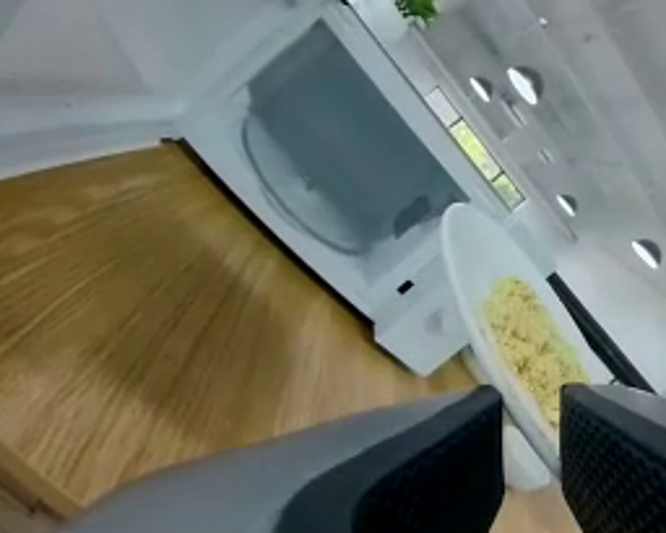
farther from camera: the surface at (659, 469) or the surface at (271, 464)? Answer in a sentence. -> Given the surface at (659, 469) and the surface at (271, 464), the farther one from the lens is the surface at (271, 464).
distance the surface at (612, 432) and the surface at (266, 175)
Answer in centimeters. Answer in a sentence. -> Measured in 3D, the distance from the surface at (612, 432) to the surface at (266, 175) is 47.3 cm.
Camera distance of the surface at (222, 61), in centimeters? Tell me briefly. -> The scene depth at the surface at (222, 61) is 38.3 cm.
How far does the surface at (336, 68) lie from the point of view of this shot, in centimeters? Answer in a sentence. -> The range from the camera to the surface at (336, 68) is 44.9 cm.
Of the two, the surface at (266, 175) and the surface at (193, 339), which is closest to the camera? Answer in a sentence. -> The surface at (266, 175) and the surface at (193, 339) differ in depth, and the closer of them is the surface at (193, 339).
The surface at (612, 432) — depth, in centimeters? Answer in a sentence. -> The surface at (612, 432) lies at roughly 7.3 cm from the camera.
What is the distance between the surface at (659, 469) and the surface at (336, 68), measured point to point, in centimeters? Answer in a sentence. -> In the real scene, the surface at (659, 469) and the surface at (336, 68) are separated by 48.3 cm, point to point.
